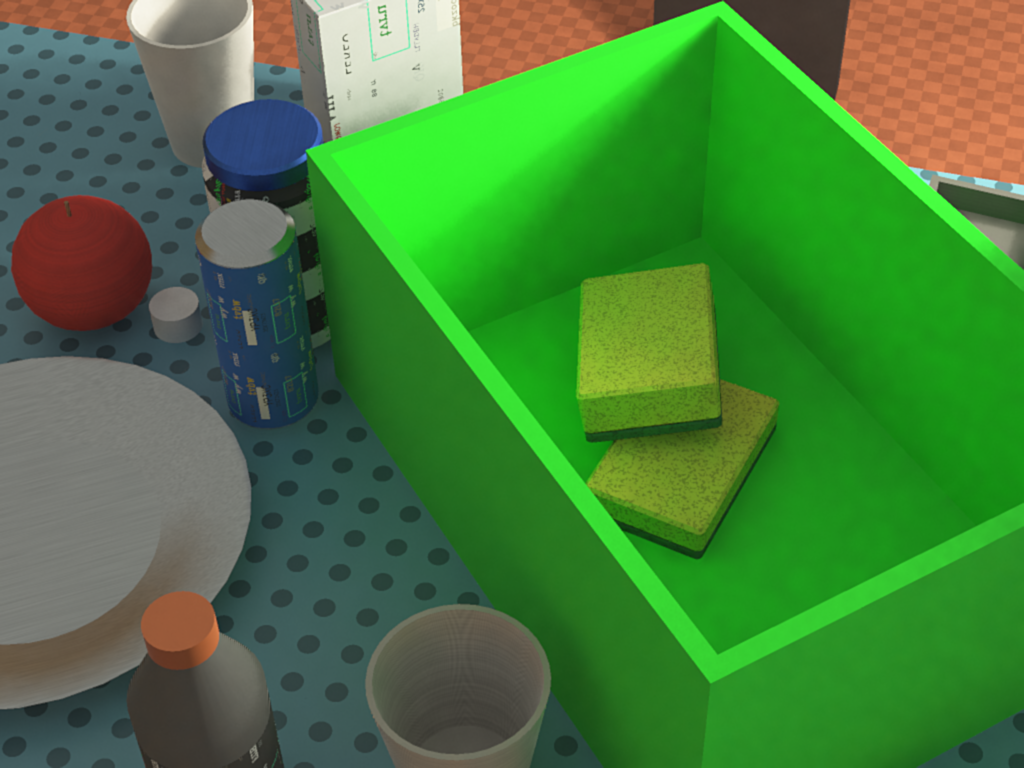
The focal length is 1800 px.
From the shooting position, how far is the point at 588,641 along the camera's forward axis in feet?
2.692

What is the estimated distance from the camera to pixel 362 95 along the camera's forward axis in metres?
1.051

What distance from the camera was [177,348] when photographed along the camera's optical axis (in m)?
1.076

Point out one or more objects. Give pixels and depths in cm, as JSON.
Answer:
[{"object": "can", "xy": [258, 312], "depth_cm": 95.7}, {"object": "cap", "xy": [176, 314], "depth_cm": 106.9}]

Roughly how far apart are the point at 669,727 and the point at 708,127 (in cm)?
42.6

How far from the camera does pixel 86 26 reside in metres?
2.718

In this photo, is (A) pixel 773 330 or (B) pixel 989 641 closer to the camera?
(B) pixel 989 641

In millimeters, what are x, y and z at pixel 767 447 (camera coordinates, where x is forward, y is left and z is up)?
(1009, -144, -36)

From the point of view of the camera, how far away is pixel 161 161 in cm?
119.6

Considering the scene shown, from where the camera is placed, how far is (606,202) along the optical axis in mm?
1064

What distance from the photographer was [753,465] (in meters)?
0.994

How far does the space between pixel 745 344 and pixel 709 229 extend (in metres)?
0.091

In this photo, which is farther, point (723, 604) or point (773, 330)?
point (773, 330)

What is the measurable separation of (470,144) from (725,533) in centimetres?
25.2

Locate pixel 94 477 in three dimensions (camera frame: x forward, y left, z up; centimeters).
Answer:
(100.2, 23.3, -5.2)

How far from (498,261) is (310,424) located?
0.475 ft

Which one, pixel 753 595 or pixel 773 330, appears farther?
pixel 773 330

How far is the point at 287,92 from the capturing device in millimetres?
1245
